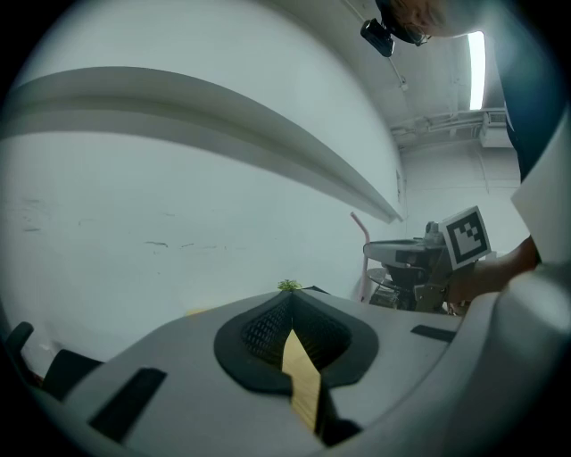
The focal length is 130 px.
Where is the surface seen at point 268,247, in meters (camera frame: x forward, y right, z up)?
(0.583, -0.081, -0.091)

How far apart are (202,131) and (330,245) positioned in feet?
2.959

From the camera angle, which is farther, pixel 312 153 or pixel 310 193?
pixel 310 193

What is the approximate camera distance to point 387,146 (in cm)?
141.8

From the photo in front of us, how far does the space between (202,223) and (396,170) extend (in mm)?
2585

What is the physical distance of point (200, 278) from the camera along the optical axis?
1.359 ft

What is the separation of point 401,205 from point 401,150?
1422 millimetres

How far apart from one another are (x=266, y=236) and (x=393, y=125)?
2.874m

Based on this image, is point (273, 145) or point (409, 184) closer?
point (273, 145)

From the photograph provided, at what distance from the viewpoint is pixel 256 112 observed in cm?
39.0

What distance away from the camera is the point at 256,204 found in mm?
539

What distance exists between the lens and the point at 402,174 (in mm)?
2153

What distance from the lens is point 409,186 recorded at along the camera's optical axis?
2.156 m

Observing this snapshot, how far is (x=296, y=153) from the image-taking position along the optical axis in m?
0.656

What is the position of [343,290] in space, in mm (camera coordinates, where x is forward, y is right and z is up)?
(1031, 471, -538)

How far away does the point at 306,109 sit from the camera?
47.6 centimetres

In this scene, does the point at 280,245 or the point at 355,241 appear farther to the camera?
the point at 355,241
